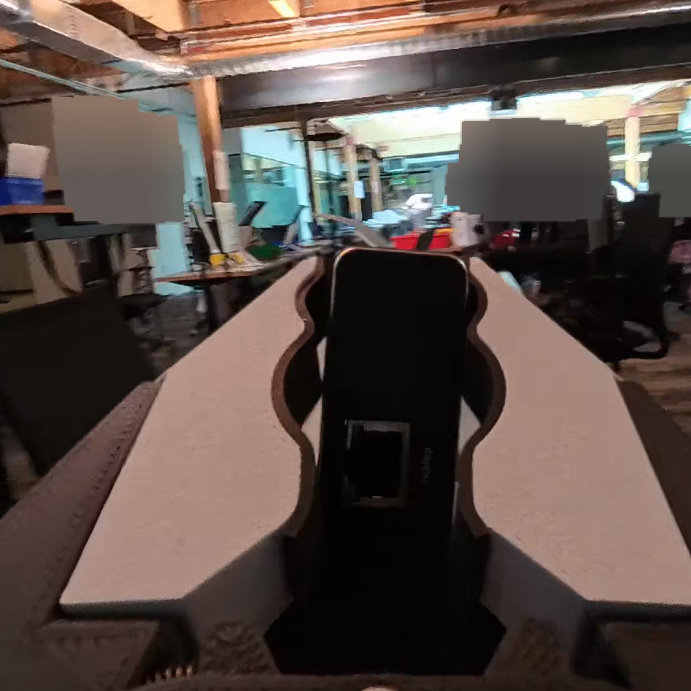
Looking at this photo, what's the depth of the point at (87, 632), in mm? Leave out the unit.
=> 66
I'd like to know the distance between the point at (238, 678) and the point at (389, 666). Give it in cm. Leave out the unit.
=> 7.2
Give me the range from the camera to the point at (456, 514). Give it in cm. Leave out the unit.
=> 7.6
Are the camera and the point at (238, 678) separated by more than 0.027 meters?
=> yes
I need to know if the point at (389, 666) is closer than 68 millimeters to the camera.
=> no
